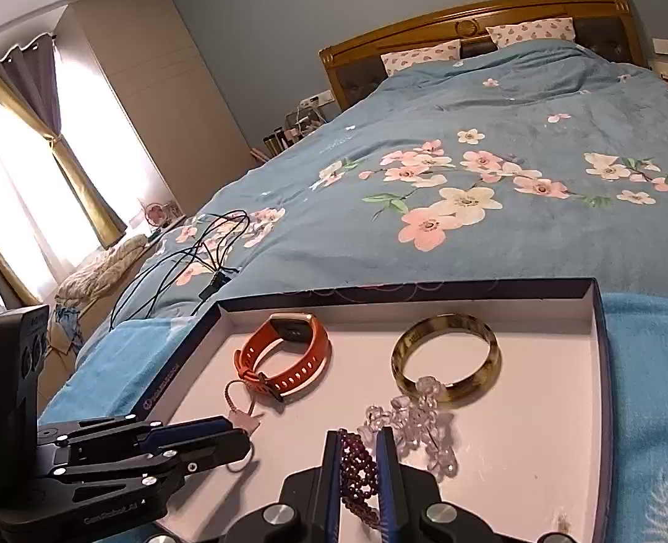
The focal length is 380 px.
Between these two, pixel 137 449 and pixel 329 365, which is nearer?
pixel 137 449

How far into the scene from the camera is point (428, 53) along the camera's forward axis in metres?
1.694

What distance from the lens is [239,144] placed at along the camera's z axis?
283.4 centimetres

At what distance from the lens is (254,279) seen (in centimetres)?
54.8

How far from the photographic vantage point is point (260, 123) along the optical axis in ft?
8.984

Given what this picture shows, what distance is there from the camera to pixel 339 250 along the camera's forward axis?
49.7 centimetres

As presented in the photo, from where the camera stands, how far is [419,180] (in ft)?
1.863

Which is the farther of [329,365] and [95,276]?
[95,276]

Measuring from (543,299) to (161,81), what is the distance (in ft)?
9.289

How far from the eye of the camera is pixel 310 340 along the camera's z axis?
10.33 inches

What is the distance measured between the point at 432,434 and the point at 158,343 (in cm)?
32.8

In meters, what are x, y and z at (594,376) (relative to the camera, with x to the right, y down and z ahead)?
(0.128, 0.045, 0.149)

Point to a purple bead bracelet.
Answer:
(357,472)

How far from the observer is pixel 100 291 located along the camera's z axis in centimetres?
189.7

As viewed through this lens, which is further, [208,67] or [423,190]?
[208,67]

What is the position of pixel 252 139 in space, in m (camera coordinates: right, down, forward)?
(-0.641, -1.067, 2.855)

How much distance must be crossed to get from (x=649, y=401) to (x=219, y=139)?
2.956 m

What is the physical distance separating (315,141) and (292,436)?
1.329 m
